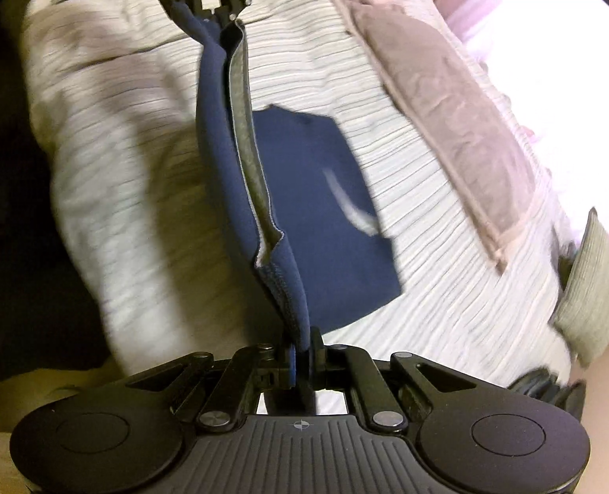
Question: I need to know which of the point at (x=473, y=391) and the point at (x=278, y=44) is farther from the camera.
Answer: I'd go with the point at (x=278, y=44).

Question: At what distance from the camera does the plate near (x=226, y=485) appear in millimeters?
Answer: I'd need a view that shows the plate, and this one doesn't.

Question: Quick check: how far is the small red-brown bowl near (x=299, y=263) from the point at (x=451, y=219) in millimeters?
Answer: This image doesn't seem to have a small red-brown bowl in it.

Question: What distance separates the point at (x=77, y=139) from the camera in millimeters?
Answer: I'd say 277 millimeters.

